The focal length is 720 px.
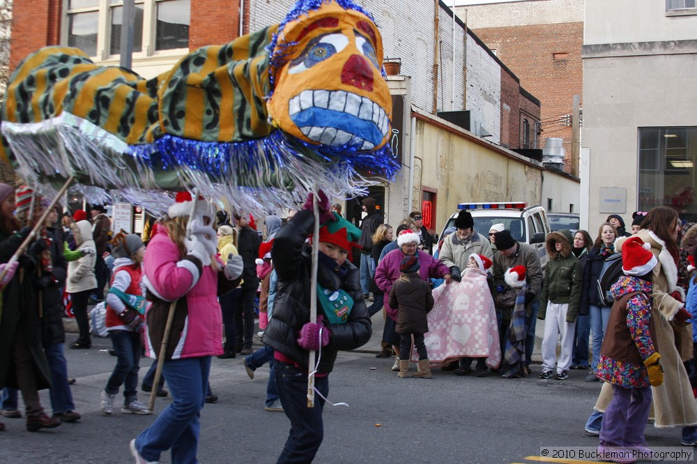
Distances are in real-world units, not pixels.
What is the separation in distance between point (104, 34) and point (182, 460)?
15023 mm

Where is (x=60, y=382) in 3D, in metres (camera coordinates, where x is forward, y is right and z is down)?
(6.43, -2.58, 1.34)

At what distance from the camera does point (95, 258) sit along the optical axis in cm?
1074

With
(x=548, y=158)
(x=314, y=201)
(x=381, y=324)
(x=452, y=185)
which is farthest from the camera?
(x=548, y=158)

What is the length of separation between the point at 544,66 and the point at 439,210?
1096 inches

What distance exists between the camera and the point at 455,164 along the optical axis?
21.4 m

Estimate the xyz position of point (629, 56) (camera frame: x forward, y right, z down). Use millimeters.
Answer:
(14148, 5551, -3467)

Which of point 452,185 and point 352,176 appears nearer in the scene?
point 352,176

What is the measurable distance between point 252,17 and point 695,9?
9126mm

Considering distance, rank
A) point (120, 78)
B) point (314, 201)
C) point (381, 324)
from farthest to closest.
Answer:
1. point (381, 324)
2. point (120, 78)
3. point (314, 201)

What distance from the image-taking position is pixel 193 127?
4707mm

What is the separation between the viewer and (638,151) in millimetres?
14094

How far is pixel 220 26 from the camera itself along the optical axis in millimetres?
16062

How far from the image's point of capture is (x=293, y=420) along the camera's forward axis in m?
4.24

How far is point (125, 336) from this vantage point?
6.77 m

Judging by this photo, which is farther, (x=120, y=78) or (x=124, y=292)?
(x=124, y=292)

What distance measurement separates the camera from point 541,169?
97.7ft

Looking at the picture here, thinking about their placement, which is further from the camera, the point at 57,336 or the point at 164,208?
the point at 57,336

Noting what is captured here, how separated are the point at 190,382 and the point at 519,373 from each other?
590 cm

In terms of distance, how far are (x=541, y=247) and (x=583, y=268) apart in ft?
17.7

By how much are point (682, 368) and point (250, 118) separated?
410cm

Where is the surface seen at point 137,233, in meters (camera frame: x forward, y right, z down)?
(17.03, -5.01, 0.03)

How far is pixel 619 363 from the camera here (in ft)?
18.1
